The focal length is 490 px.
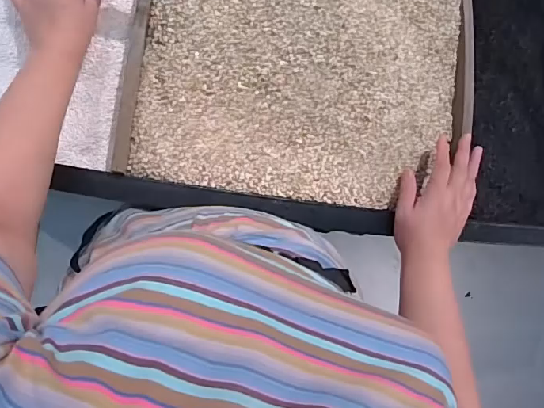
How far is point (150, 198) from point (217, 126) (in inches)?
4.43

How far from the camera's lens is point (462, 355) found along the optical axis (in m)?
0.476

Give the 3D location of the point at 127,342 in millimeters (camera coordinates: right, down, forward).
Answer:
(-67, 69, 223)

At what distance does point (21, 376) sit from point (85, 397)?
1.24 inches

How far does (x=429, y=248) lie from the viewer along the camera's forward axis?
0.530 meters

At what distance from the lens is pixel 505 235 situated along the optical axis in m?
0.603

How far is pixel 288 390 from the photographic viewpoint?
235 mm

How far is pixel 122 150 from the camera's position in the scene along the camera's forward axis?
508mm

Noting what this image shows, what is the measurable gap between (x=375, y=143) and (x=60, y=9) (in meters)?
0.389

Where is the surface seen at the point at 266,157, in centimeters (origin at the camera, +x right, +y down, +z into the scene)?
(-0.7, -5.4, 56.1)

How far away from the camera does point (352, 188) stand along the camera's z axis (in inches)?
22.78

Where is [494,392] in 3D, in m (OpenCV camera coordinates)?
(0.825, 0.696, 1.541)

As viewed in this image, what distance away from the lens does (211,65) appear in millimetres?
534

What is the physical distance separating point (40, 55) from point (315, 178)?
332 mm

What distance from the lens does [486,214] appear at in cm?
62.3

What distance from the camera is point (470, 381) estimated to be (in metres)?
0.451
